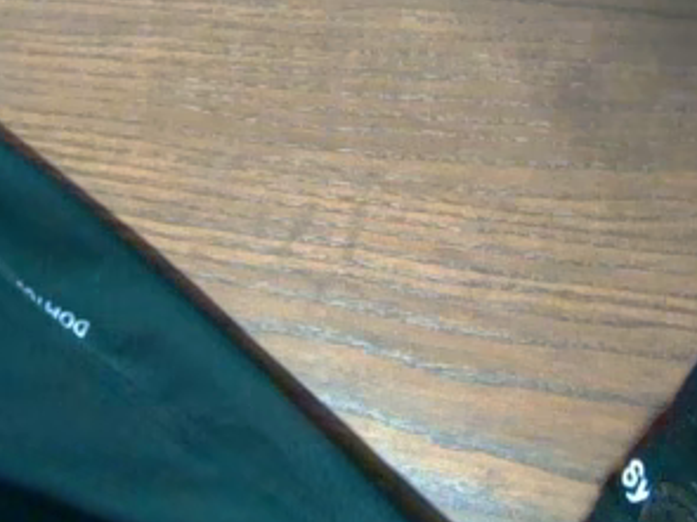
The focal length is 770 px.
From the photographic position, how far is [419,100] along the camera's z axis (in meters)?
0.312

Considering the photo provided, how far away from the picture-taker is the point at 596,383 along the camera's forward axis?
0.954 ft

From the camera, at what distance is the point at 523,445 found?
293mm

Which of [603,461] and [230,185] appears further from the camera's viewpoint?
[230,185]

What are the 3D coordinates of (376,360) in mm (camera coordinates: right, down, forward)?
(10, 39, 305)

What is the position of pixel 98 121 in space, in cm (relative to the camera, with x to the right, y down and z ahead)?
(-11.2, -6.2, 33.4)

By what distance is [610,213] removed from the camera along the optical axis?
296mm

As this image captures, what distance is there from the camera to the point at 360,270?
309 mm

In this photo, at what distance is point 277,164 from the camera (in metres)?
0.319

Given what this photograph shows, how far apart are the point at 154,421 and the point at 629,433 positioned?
18.5 centimetres

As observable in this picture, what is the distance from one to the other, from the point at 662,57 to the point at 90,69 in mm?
237

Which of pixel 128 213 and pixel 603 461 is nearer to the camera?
pixel 603 461

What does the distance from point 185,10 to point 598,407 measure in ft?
0.772

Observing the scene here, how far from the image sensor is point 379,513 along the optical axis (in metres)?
0.296

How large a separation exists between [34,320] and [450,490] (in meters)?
0.189

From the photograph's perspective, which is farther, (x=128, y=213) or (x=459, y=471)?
(x=128, y=213)

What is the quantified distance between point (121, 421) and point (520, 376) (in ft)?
0.537

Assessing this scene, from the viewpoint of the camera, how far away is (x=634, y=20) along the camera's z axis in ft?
0.986

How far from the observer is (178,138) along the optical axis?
327 millimetres

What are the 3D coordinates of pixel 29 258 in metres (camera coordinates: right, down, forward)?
(-0.141, -0.001, 0.328)

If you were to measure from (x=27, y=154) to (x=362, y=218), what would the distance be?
0.518 feet
